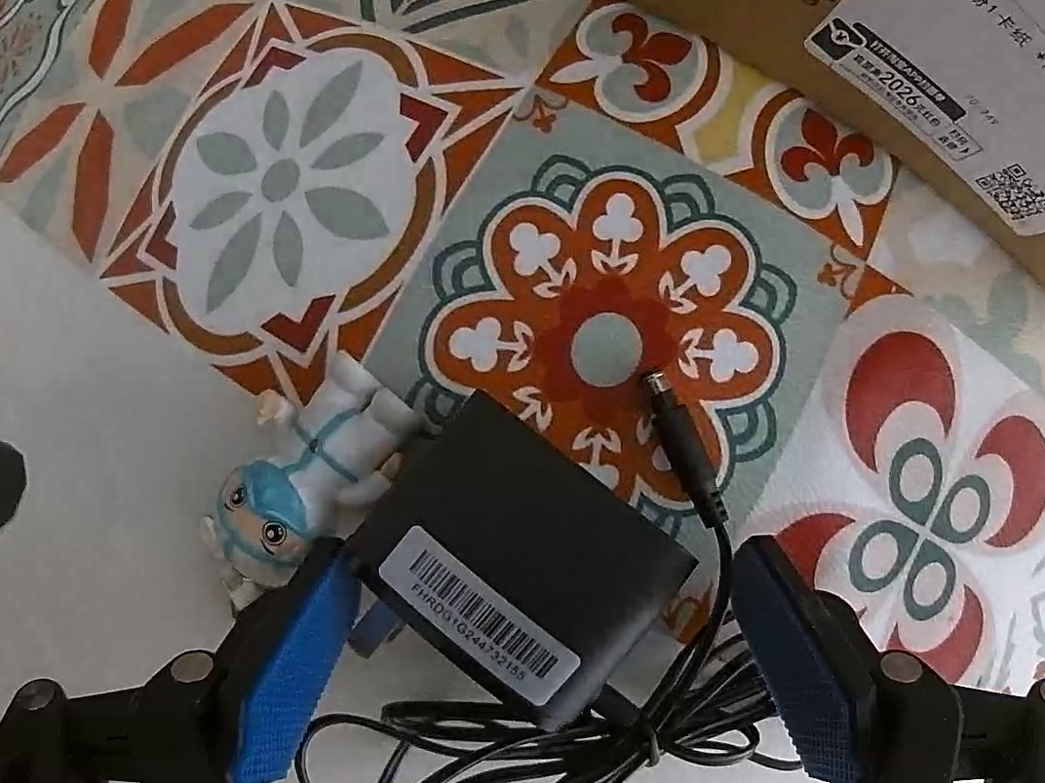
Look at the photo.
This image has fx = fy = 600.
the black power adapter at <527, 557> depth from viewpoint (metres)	0.098
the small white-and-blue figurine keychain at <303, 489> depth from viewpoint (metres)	0.107
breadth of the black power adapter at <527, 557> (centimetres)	5.1
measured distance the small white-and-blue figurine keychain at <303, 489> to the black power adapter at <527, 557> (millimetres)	45
